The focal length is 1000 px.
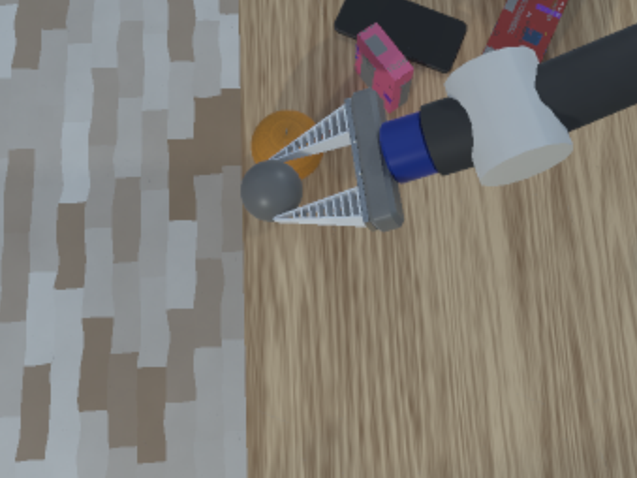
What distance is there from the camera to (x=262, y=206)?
0.90 meters

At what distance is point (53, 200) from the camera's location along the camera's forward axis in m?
1.87

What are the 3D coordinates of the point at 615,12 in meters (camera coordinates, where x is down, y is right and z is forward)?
(-0.277, 0.364, 1.183)

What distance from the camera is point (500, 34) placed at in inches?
42.80

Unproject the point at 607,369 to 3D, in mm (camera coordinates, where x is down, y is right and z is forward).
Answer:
(142, 312, 1066)

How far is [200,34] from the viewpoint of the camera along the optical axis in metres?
1.96

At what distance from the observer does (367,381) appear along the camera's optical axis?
1.06 m

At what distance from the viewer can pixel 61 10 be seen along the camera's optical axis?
1.97 meters

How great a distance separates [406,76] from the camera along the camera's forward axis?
1.07 meters

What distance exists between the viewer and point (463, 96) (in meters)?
0.84

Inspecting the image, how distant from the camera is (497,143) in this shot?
813 mm
